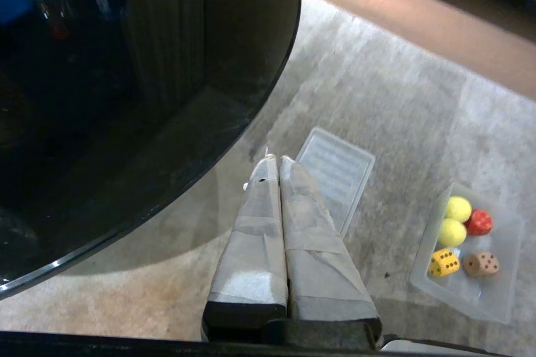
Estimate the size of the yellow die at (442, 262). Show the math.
Real span ≈ 5.9 cm
Opposite edges: (430, 267), (456, 257)
Span in the image = sqrt((456 - 430)^2 + (267 - 257)^2) = 28 px
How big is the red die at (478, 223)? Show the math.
Real span ≈ 6.0 cm
Opposite edges: (478, 209), (478, 235)
Span in the image = 235 - 209 = 26 px
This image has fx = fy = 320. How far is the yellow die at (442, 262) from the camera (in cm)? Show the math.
Depth = focal length * real span / span in the image = 320 * 5.9 / 28 = 67.4 cm
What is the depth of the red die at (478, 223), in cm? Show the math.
Depth = focal length * real span / span in the image = 320 * 6.0 / 26 = 73.8 cm
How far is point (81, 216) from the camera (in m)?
0.268
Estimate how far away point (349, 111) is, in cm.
92.9
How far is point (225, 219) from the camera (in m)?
0.742
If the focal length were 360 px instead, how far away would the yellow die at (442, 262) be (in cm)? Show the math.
Depth = focal length * real span / span in the image = 360 * 5.9 / 28 = 75.9 cm
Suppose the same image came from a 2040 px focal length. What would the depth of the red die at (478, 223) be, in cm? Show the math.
Depth = focal length * real span / span in the image = 2040 * 6.0 / 26 = 470.8 cm
